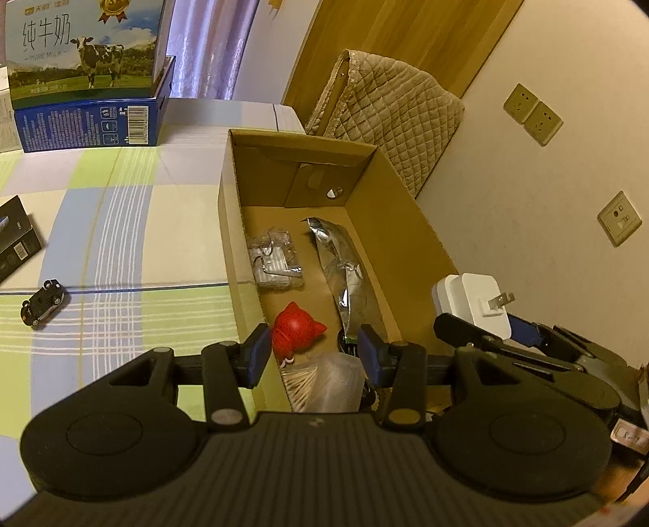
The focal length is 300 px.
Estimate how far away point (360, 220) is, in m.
0.465
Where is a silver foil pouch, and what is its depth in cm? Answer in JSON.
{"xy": [345, 275], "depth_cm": 34.6}
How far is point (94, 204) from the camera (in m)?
0.342
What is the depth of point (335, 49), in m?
0.560
